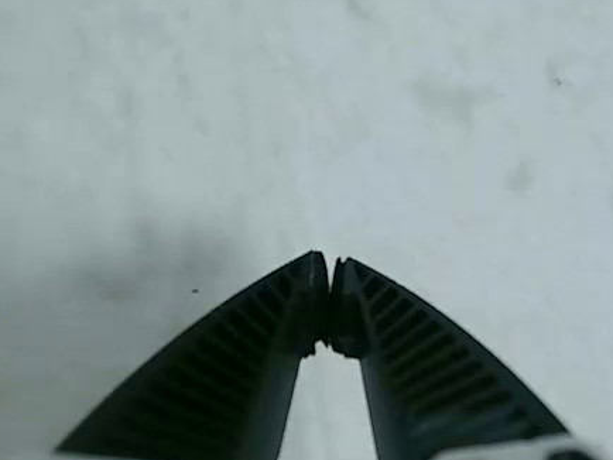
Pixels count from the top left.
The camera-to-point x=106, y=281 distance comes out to thirteen centimetres.
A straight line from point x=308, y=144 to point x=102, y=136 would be four centimetres long.
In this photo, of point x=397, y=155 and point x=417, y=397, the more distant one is point x=397, y=155.
